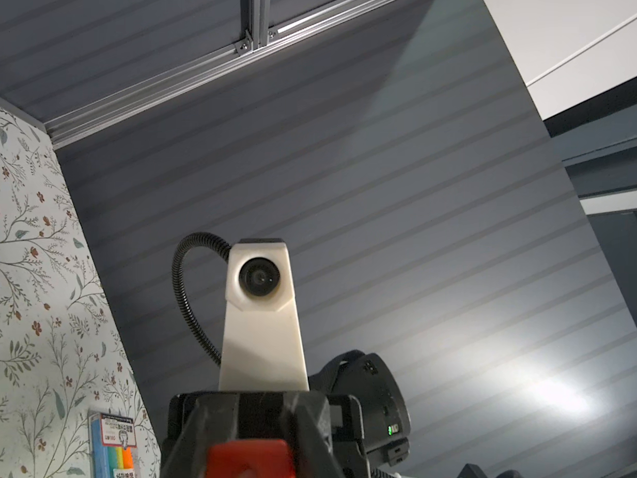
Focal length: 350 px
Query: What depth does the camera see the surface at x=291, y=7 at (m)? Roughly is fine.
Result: Roughly 0.66 meters
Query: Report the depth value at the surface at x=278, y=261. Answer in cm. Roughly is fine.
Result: Roughly 18 centimeters
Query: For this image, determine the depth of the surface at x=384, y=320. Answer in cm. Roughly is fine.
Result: Roughly 73 centimeters
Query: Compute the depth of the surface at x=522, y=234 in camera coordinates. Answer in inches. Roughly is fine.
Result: Roughly 31 inches
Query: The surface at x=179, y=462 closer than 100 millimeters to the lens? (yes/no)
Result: Yes
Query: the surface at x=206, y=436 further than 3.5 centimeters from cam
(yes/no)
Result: Yes
